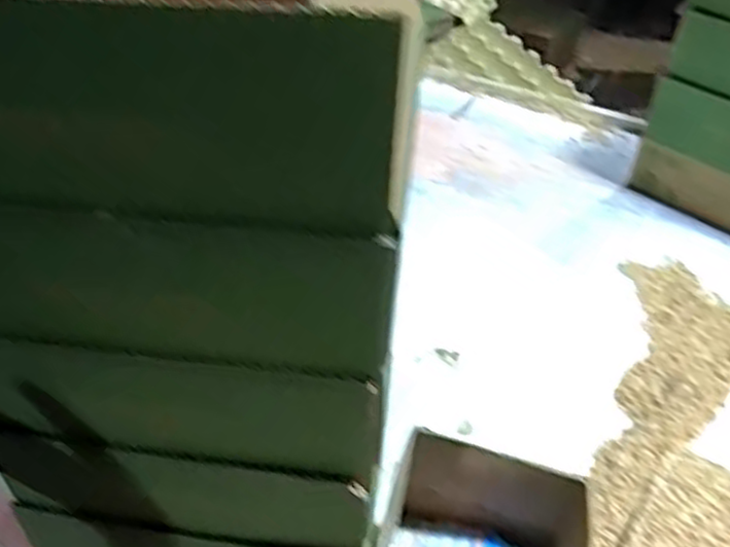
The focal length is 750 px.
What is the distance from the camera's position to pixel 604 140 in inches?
49.70

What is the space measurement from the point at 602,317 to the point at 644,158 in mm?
295

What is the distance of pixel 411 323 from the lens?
88.1 centimetres

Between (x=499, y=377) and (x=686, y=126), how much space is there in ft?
1.47

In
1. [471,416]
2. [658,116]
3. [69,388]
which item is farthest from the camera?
[658,116]

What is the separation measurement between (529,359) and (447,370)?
0.320 ft

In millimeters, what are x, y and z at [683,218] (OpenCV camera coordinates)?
(436, -71, 1098)

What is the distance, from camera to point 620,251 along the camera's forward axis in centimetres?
102.8

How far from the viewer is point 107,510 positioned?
47.4cm

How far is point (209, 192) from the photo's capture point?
0.37 metres

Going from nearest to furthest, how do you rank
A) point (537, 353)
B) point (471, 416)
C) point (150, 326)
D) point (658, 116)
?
point (150, 326), point (471, 416), point (537, 353), point (658, 116)

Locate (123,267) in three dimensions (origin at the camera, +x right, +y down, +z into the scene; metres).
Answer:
(-0.105, -0.002, 0.316)

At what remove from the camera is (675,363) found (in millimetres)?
847

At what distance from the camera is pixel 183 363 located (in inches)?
14.66

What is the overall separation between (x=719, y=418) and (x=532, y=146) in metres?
0.55

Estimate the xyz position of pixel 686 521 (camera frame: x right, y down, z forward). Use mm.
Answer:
(259, 204, 626)

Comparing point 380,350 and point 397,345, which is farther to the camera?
point 397,345

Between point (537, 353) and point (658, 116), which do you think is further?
point (658, 116)

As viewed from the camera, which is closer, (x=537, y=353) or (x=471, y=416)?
(x=471, y=416)

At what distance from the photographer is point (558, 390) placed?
0.84 meters

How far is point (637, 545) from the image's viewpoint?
0.61m

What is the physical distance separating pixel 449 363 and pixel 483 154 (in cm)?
44.4
